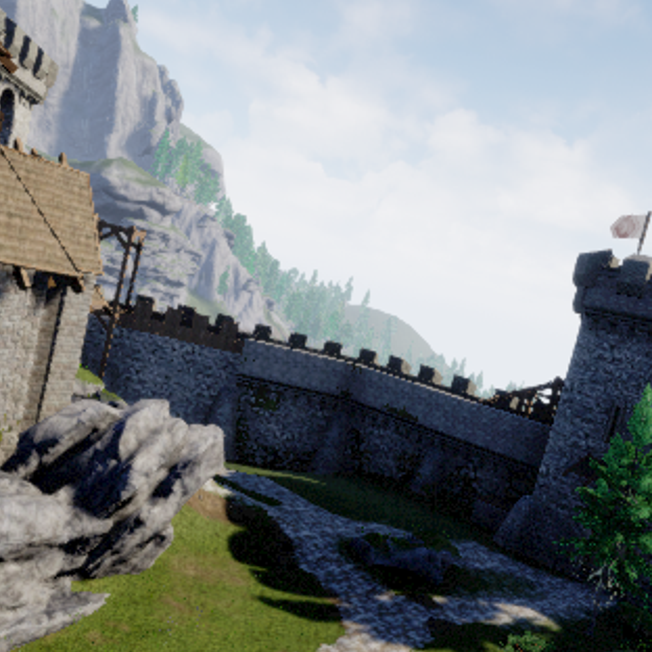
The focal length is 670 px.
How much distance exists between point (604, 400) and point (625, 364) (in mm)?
2179

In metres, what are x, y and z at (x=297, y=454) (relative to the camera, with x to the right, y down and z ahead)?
(-1.86, 9.88, 49.92)

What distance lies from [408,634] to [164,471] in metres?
10.8

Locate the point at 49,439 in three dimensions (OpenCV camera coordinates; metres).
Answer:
(-7.89, 3.42, 19.99)

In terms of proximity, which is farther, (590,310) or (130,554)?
(590,310)

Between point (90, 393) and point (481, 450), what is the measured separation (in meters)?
23.8

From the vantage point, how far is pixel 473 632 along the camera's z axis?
24.4 meters

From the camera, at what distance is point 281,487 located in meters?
37.2

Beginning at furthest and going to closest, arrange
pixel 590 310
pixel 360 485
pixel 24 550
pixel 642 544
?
pixel 360 485, pixel 590 310, pixel 642 544, pixel 24 550

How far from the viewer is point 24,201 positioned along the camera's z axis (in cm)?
1929

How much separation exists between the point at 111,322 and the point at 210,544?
2491 centimetres

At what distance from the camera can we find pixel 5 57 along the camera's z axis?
22.4 m

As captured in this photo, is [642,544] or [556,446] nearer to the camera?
[642,544]

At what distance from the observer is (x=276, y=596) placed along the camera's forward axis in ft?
79.3

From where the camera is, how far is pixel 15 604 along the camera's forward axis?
57.3ft

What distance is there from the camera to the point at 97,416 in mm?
20539

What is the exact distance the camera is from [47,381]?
23.2 metres

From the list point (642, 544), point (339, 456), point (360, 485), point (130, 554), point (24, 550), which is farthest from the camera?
point (339, 456)

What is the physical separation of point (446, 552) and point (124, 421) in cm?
1562

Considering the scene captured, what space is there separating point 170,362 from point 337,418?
1264 cm

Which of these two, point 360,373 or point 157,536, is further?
point 360,373

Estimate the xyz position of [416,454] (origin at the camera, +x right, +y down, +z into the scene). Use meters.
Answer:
(6.51, 9.12, 45.48)

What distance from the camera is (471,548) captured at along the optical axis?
112ft
